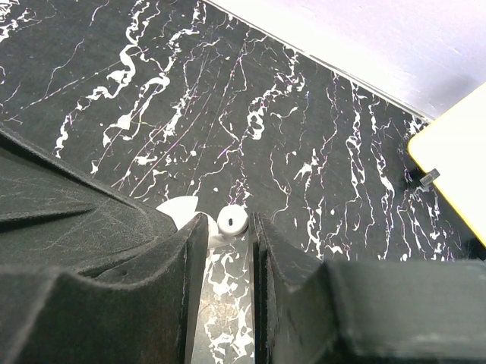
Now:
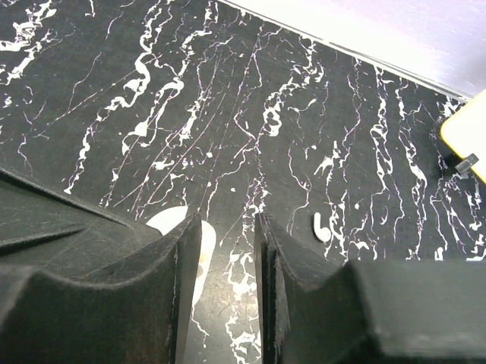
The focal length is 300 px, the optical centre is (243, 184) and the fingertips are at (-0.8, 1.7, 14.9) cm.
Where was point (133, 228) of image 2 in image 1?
[144, 213]
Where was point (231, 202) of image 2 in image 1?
[214, 201]
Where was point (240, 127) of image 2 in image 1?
[224, 128]
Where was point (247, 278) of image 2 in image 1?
[227, 278]
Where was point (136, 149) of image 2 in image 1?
[118, 142]
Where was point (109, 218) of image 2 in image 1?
[120, 199]
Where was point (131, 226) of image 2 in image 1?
[143, 210]
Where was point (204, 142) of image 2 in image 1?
[188, 140]
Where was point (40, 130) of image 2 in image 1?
[13, 113]
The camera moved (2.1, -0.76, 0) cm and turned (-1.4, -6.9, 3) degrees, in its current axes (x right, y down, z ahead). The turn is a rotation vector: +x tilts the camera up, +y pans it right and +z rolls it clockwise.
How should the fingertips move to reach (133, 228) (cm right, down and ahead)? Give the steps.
Match in image 1: (144, 213)
Lens distortion: small
Corrected for the turn = (144, 213) rotated by (1.4, 6.9, -3) degrees = (184, 209)
Disparity in x = 184 - 133 = 51 px
Pixels from centre = 184 - 243 = -59 px
Depth = (focal length * move right - pixels from centre * move ahead) / disparity = (300 * 2.1 - (-59) * 0) / 51 = (630 - 0) / 51 = 630 / 51 = 12.4 cm
Right of the camera = (x - centre x) * depth / focal length = (133 - 243) * 12.4 / 300 = -4.5 cm
Down from the camera = (y - centre y) * depth / focal length = (228 - 184) * 12.4 / 300 = 1.8 cm
From the fingertips = (right, down, depth) - fingertips = (-4.5, 1.8, 12.4) - (-0.8, 1.7, 14.9) = (-3.7, 0.1, -2.5) cm
Between the fingers? maybe
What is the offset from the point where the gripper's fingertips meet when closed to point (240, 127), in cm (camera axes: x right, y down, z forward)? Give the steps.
Match in image 1: (224, 128)
Lens distortion: small
Corrected for the turn = (224, 128) rotated by (1.4, 6.9, -3) degrees = (257, 121)
Disparity in x = 257 - 240 = 17 px
Pixels from centre = 257 - 243 = 14 px
Depth = (focal length * move right - pixels from centre * move ahead) / disparity = (300 * 2.1 - 14 * 0) / 17 = (630 - 0) / 17 = 630 / 17 = 37.1 cm
Right of the camera = (x - centre x) * depth / focal length = (240 - 243) * 37.1 / 300 = -0.4 cm
Down from the camera = (y - centre y) * depth / focal length = (127 - 184) * 37.1 / 300 = -7.0 cm
From the fingertips = (right, down, depth) - fingertips = (-0.4, -7.0, 37.1) - (-0.8, 1.7, 14.9) = (0.4, -8.7, 22.2) cm
Between the fingers? no
